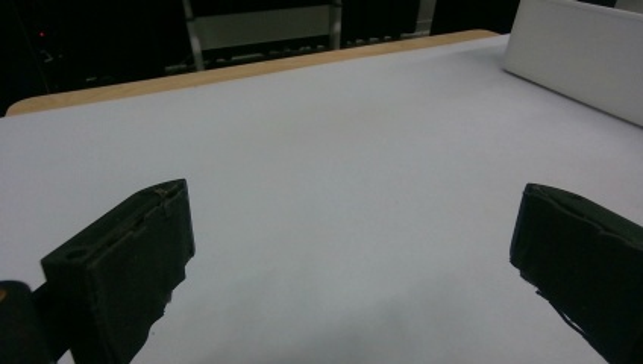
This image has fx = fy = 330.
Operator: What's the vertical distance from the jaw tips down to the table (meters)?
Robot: 0.084
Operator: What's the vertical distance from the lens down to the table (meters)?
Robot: 0.163
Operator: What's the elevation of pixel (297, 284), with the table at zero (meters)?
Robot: 0.000
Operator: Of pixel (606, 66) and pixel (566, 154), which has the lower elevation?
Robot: pixel (566, 154)
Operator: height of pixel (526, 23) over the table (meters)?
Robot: 0.064
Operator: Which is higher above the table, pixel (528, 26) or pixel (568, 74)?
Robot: pixel (528, 26)
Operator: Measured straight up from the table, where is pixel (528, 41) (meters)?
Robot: 0.046
